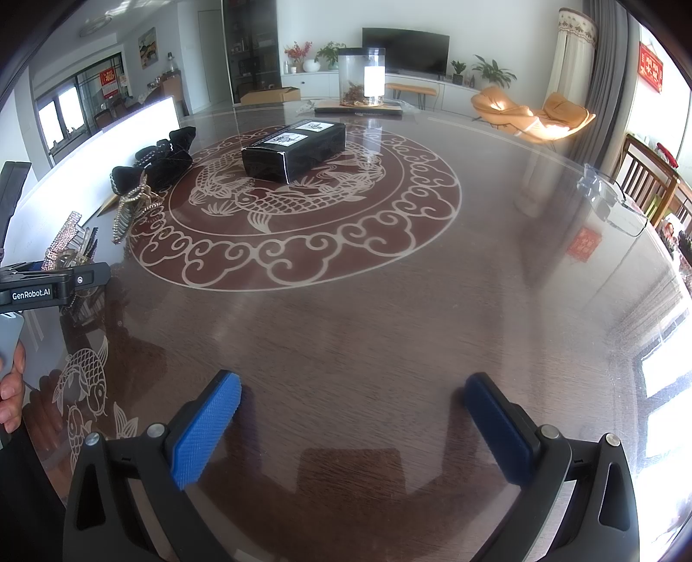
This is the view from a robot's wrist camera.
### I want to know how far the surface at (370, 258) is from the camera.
6.5 inches.

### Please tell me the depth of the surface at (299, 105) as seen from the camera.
18.1 inches.

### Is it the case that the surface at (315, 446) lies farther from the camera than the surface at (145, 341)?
Nope.

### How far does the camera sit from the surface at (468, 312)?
5.5 inches.

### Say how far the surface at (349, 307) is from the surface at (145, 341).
5.0 inches.

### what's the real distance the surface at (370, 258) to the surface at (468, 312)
2.7 inches.

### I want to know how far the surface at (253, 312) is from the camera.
5.5 inches.

